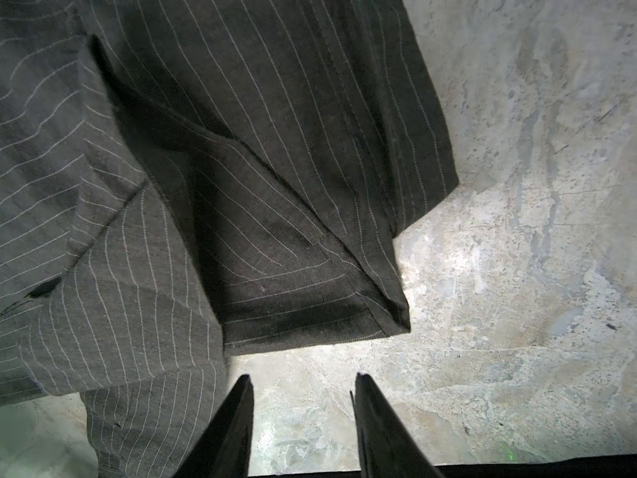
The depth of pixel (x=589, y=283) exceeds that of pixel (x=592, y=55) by 2.9 centimetres.
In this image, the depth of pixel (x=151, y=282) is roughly 15.8 centimetres.
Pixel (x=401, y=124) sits 12.5 centimetres from the camera.
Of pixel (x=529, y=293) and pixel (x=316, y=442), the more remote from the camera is pixel (x=316, y=442).
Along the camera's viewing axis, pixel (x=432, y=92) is 12.4 centimetres out.
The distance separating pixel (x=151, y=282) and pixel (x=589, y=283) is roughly 23.9 centimetres.
